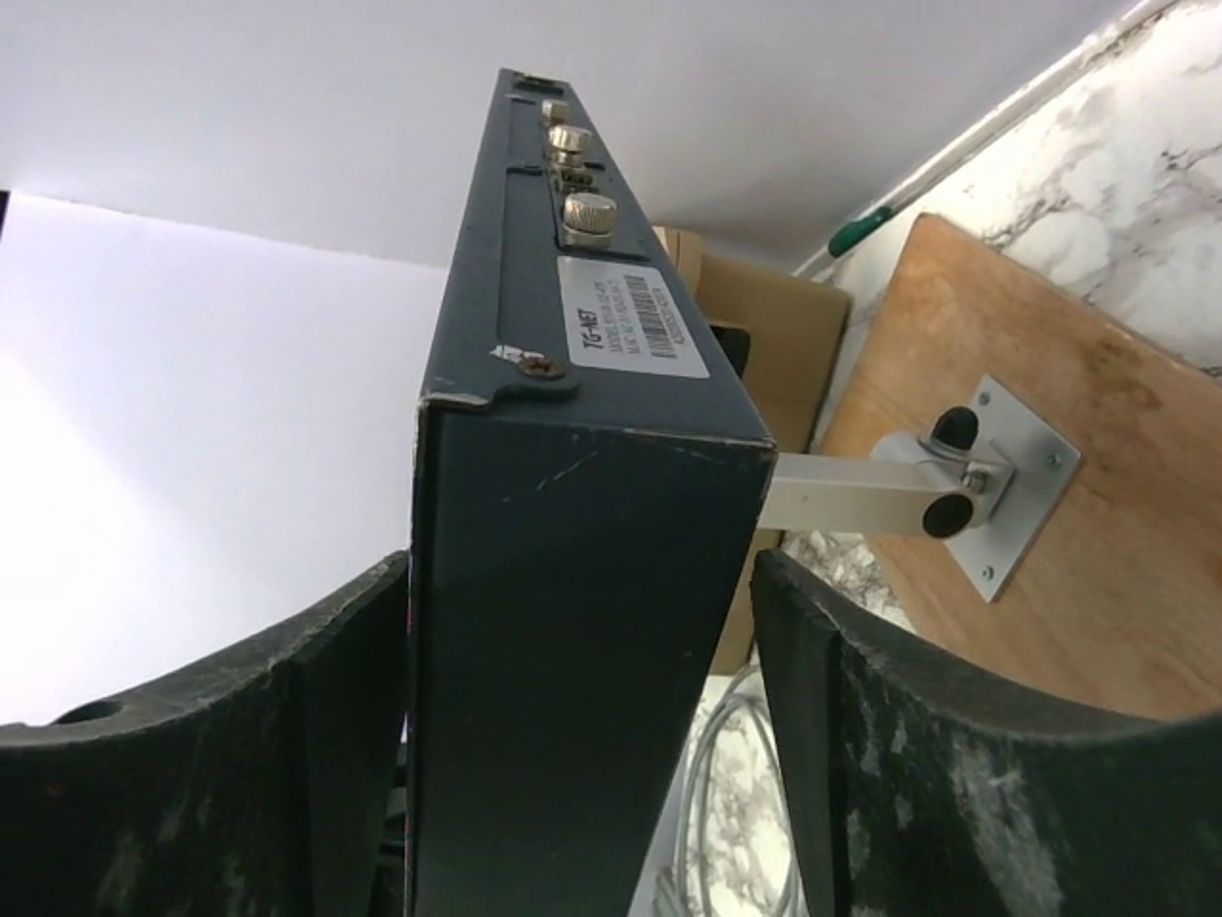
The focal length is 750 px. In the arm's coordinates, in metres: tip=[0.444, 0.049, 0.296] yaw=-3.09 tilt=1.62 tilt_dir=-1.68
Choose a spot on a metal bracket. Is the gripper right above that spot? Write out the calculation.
Metal bracket: at (1045, 459)
Spot straight below the gripper: right of the image
Error right in the image ~ -0.078 m
Error up in the image ~ 0.202 m
Image right, in the arm's axes = (cos(yaw), sin(yaw)) = (cos(-3.09), sin(-3.09)) = (-0.999, -0.052)
Image up, in the arm's axes = (-sin(yaw), cos(yaw)) = (0.052, -0.999)
Move = error right * image right + error up * image up = -0.078 * (-0.999, -0.052) + 0.202 * (0.052, -0.999) = (0.088, -0.198) m
New position = tip + move = (0.444, 0.049) + (0.088, -0.198) = (0.532, -0.149) m
Distance to move = sqrt(0.088**2 + (-0.198)**2) = 0.217 m
Lined up (within 0.02 m)? 0.217 >= 0.02, so no
